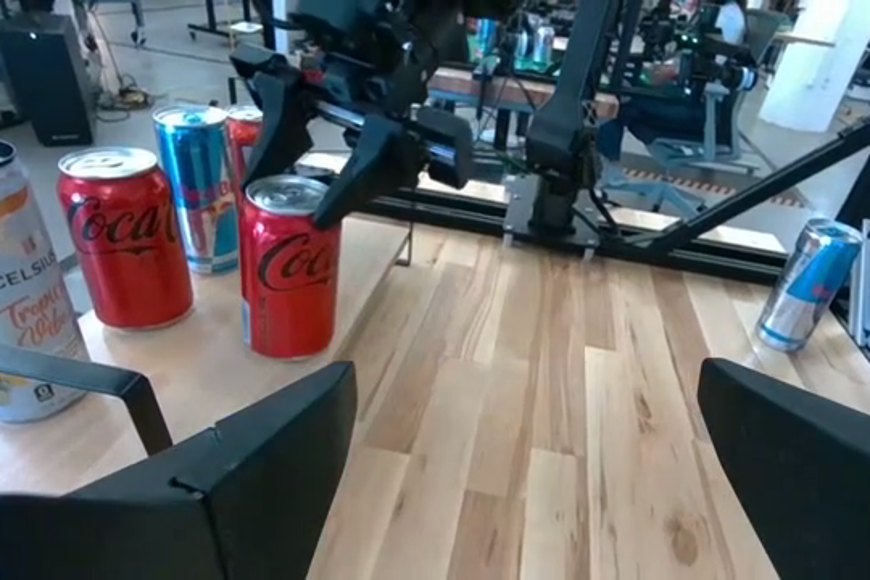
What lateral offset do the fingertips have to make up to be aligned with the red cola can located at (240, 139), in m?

Around 0.226 m left.

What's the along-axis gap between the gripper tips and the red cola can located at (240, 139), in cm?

37.7 cm from the fingertips.

